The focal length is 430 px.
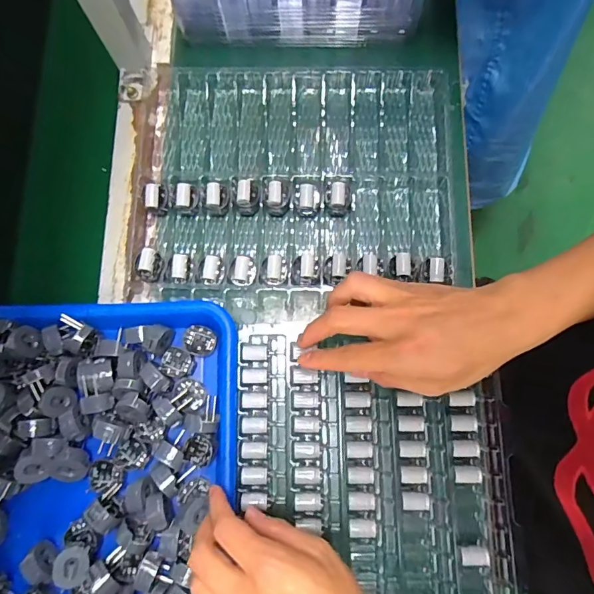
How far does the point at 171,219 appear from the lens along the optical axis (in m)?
0.405

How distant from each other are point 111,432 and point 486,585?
0.313 metres

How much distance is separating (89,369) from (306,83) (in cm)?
33.2

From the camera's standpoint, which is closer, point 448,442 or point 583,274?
point 583,274

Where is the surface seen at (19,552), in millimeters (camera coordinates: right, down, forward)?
(-227, 209, 348)

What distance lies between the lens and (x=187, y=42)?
1.426 feet

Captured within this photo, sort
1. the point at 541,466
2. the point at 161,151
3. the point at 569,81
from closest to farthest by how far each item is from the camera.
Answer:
the point at 541,466
the point at 161,151
the point at 569,81

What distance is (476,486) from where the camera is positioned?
339 millimetres

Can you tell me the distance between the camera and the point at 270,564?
0.253 metres

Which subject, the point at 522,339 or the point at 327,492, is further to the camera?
the point at 327,492

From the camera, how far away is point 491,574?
0.328 meters

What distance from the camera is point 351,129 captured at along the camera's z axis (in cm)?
41.0

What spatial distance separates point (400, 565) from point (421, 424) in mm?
108

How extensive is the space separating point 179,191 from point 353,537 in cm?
32.5

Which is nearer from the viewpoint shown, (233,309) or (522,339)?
(522,339)

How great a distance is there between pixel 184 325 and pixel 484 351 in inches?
9.47

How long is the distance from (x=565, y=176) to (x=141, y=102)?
1.353 meters

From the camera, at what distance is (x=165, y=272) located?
38.2 cm

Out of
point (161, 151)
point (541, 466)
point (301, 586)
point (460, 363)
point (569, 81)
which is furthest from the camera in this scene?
point (569, 81)

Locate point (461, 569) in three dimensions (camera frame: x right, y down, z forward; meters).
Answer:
(0.127, 0.210, 0.329)

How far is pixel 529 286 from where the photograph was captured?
294mm

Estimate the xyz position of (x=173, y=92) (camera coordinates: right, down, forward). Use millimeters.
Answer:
(-122, -202, 420)

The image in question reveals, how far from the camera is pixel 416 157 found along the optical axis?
1.341 feet
